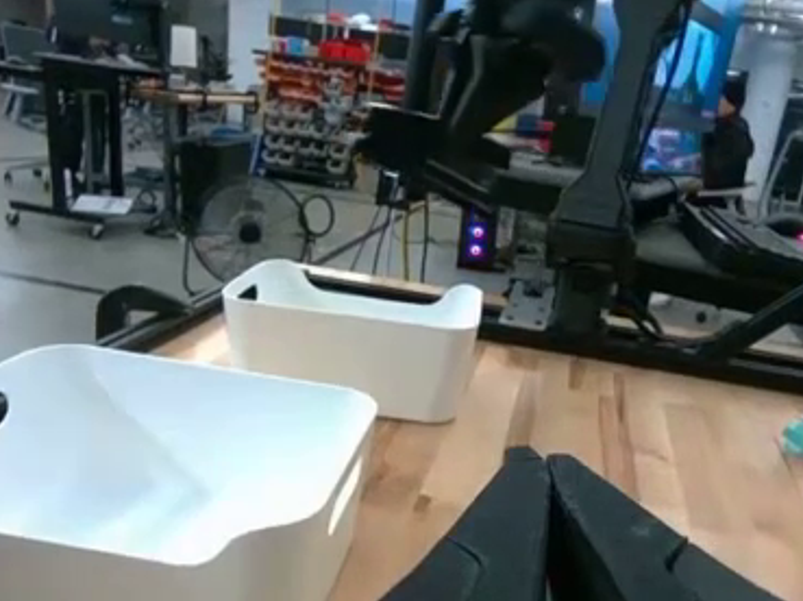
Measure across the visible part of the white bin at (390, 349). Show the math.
True size ≈ 18.2 cm
Edge pixels: (226, 324), (472, 357)
Size in the image = √((472 - 226)² + (357 - 324)²) = 248 px
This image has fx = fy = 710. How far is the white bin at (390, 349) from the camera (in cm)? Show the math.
Distance = focal length × true size / size in the image = 710 × 18.2 / 248 = 52.1 cm
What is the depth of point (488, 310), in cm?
77.1
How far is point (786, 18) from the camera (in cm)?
344.5
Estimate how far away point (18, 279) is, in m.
2.754
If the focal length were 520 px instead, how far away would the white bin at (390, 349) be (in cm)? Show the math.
Distance = focal length × true size / size in the image = 520 × 18.2 / 248 = 38.2 cm
